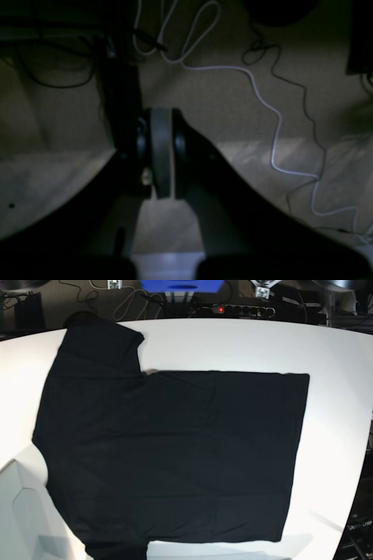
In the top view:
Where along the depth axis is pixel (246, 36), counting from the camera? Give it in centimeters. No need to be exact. 64 centimeters
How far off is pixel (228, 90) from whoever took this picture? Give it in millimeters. 710 millimeters
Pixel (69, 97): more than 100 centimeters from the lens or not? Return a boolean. False
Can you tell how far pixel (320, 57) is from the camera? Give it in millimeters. 689 millimeters
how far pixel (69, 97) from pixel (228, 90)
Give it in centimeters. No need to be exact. 52 centimeters
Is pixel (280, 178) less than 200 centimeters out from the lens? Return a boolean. True
